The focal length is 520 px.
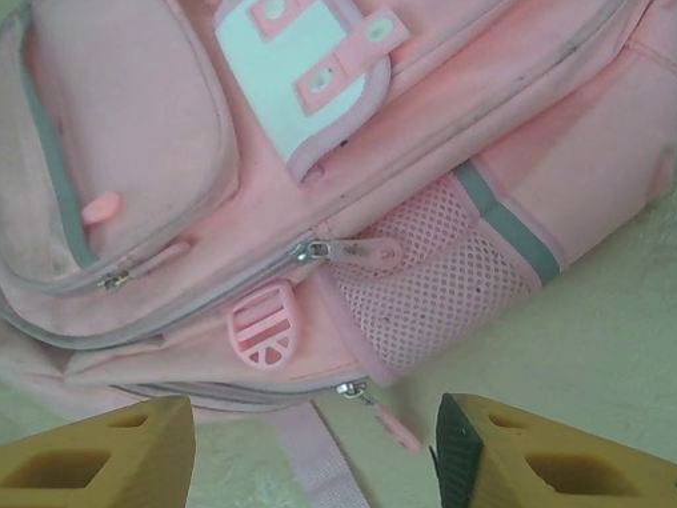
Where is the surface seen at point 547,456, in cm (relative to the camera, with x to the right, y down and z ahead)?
(2.9, 2.8, 7.4)

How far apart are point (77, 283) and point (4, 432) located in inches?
7.18

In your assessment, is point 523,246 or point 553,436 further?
point 523,246

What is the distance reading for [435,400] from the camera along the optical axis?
24.5 centimetres

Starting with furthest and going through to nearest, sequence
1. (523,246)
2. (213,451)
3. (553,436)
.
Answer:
(213,451) > (523,246) > (553,436)

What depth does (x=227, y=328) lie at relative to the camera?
0.707 feet

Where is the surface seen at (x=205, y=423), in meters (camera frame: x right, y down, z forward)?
(-0.072, 0.091, 0.282)

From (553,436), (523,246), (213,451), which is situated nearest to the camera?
(553,436)

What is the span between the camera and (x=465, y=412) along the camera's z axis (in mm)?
85

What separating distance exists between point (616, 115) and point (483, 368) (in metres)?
0.120

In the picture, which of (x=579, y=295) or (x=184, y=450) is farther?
(x=579, y=295)

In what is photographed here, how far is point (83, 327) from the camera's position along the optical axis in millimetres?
226

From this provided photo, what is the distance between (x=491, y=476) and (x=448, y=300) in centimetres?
13.2

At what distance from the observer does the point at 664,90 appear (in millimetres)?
198

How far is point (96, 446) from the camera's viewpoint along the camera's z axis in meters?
0.072

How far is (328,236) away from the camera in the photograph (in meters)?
0.200

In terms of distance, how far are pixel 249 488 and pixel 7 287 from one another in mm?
154

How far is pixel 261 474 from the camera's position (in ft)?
0.868

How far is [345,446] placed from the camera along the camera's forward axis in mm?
254

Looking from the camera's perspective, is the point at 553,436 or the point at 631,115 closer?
the point at 553,436

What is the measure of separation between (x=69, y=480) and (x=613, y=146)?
8.04 inches

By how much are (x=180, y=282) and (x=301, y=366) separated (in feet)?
0.198

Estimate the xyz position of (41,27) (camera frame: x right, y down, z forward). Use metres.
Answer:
(-0.169, -0.129, 0.284)
